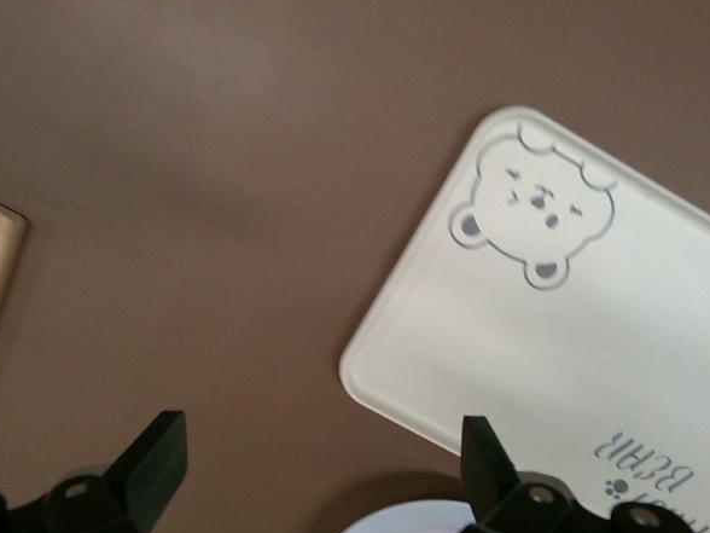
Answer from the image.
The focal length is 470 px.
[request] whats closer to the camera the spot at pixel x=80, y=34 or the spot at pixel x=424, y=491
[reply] The spot at pixel x=80, y=34.
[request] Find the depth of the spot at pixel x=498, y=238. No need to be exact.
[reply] 37 cm.
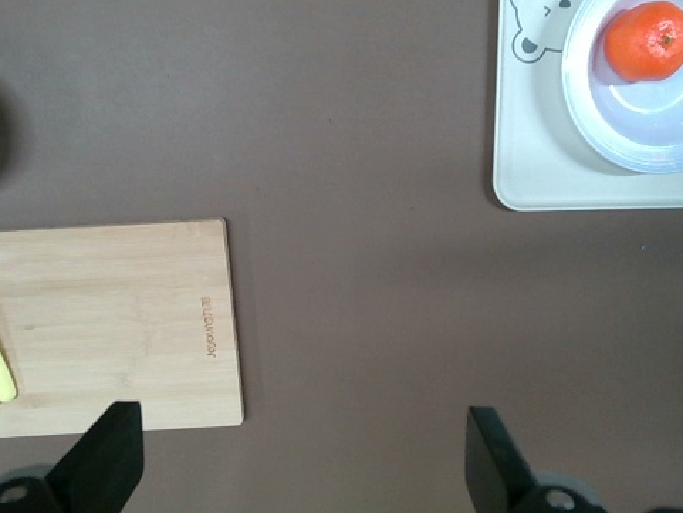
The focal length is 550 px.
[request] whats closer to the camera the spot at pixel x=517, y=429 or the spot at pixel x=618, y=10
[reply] The spot at pixel x=618, y=10.
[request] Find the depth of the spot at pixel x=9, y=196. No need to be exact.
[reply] 57 cm.
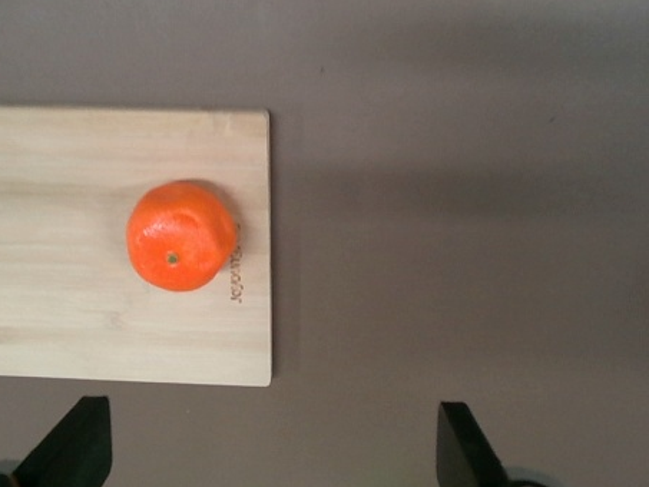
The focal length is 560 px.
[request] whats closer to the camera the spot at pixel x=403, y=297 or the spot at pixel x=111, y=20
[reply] The spot at pixel x=111, y=20.
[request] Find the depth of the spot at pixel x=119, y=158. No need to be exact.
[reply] 39 cm.
